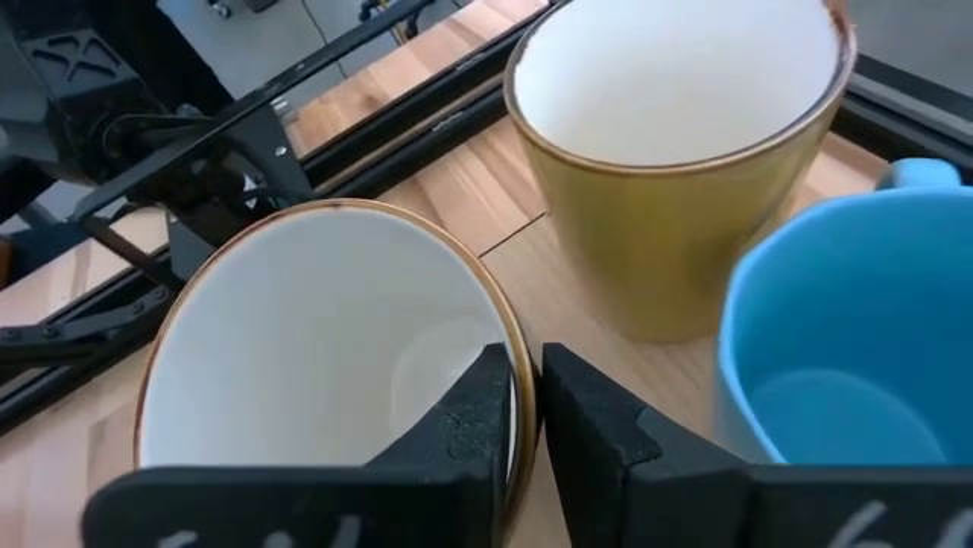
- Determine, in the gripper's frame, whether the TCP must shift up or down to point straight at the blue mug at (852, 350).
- Down
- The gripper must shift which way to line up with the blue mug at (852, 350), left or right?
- Right
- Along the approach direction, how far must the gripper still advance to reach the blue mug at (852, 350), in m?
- 0.06 meters
